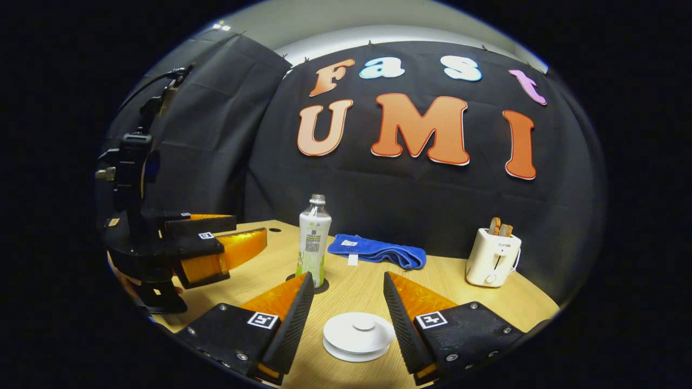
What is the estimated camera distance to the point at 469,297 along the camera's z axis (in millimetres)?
267

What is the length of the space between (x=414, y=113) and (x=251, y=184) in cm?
88.7

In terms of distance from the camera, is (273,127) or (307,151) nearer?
(307,151)

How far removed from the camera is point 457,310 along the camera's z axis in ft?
0.202

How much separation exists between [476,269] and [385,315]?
0.279m

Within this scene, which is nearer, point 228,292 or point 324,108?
point 228,292

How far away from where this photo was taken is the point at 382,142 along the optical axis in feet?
1.996

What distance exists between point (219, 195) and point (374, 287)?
2.595 ft

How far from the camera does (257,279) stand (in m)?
0.324

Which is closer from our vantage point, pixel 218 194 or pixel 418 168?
pixel 418 168

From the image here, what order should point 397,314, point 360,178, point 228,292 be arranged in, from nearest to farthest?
point 397,314, point 228,292, point 360,178

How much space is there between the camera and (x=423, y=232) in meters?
0.572

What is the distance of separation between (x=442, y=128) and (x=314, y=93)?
688 mm

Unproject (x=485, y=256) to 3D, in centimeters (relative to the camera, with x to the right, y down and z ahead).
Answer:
(34.5, 16.6, 30.5)

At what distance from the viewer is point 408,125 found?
22.05 inches

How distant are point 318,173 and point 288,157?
0.201m

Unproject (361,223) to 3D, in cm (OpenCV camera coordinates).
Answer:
(5.5, 11.4, 66.8)

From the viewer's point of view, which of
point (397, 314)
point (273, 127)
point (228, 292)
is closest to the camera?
point (397, 314)

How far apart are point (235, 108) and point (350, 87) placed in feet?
2.069

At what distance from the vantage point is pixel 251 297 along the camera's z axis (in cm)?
24.9

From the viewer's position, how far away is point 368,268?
46.5 cm

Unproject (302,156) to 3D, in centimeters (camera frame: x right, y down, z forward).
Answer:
(-20.6, -21.5, 75.4)

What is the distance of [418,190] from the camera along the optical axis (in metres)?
0.566
